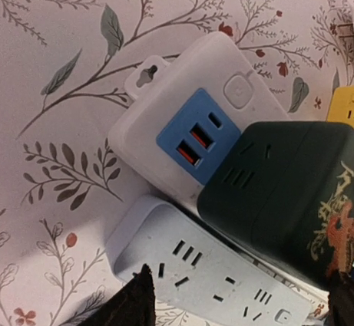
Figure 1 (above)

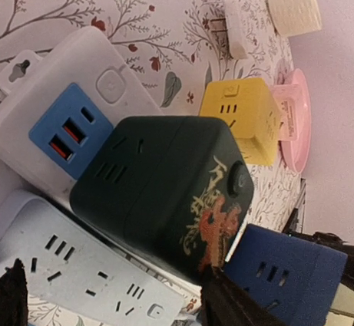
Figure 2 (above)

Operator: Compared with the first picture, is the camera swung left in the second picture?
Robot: no
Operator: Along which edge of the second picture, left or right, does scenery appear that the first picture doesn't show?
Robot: right
